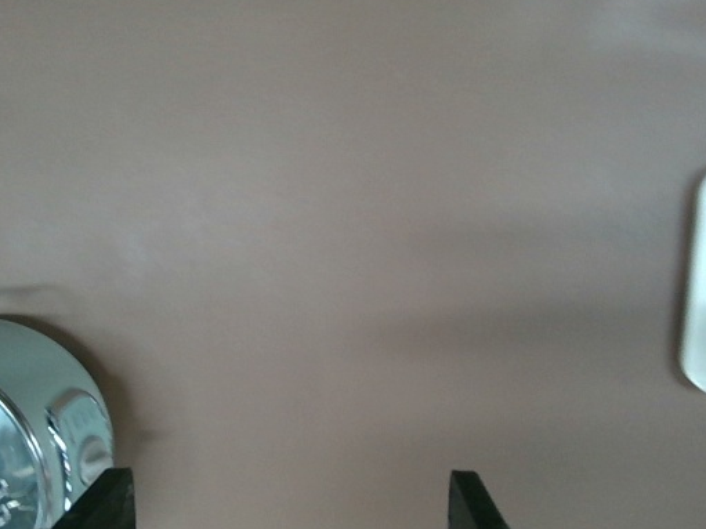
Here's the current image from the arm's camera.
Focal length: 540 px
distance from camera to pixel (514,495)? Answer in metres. 0.545
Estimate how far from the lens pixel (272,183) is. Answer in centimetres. 52.2
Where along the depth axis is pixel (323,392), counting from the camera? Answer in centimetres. 53.5
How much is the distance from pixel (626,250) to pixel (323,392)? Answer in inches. 12.9
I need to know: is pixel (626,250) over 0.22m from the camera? yes
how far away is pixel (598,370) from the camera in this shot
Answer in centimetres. 54.0
